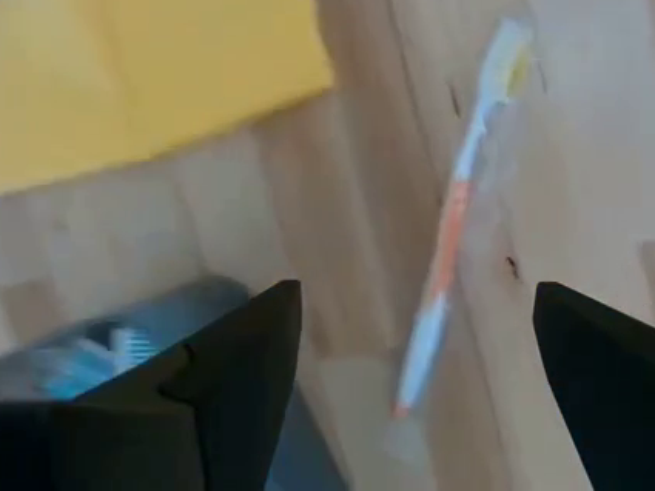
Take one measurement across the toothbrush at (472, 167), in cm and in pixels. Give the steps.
Physical size ~ 18.5 cm
Edges: (393, 415), (519, 24)
Size in the image = sqrt((519 - 393)**2 + (415 - 24)**2) = 411 px
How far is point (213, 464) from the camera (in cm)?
6.2
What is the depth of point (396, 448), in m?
0.243
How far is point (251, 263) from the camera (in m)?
0.241
